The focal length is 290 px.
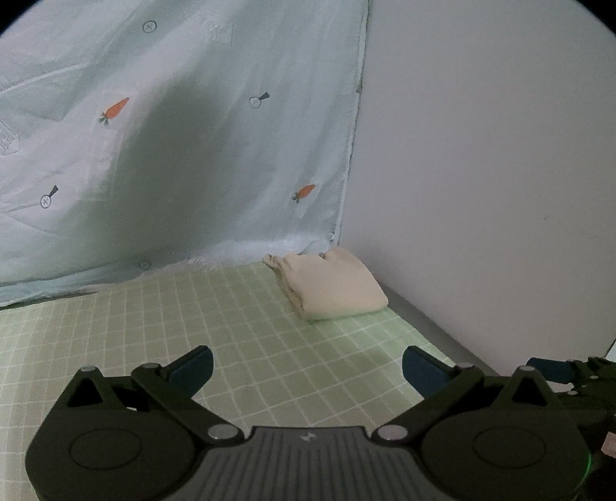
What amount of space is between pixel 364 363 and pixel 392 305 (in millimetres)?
202

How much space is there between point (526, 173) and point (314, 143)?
1.561 ft

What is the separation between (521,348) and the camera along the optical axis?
393mm

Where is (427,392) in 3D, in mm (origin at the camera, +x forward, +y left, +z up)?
(107, -51, -47)

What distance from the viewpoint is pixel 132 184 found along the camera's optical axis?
0.46 m

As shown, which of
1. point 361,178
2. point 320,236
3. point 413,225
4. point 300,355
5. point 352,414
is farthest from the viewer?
point 320,236

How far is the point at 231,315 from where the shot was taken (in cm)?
52.1

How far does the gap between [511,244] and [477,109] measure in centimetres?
24.6

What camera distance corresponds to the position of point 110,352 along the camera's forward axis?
0.39m

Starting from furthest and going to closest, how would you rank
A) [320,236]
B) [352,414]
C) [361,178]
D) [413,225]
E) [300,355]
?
[320,236] → [361,178] → [413,225] → [300,355] → [352,414]

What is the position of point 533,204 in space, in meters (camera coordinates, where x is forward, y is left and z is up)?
(0.342, -0.361, 0.119)

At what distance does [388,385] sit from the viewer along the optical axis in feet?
1.35

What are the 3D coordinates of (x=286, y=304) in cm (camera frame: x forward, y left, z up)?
(57.4, 4.0, -5.1)

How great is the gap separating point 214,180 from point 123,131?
227 millimetres

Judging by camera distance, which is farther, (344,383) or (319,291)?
(319,291)

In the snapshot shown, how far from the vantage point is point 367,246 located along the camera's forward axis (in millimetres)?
716

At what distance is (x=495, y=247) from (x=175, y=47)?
0.69m

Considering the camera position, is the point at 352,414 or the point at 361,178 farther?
the point at 361,178

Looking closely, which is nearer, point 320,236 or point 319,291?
point 319,291

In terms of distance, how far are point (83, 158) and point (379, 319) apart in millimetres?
661

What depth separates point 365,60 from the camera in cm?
56.1

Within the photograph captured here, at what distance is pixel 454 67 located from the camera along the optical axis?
0.38 metres

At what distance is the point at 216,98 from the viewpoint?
0.47m
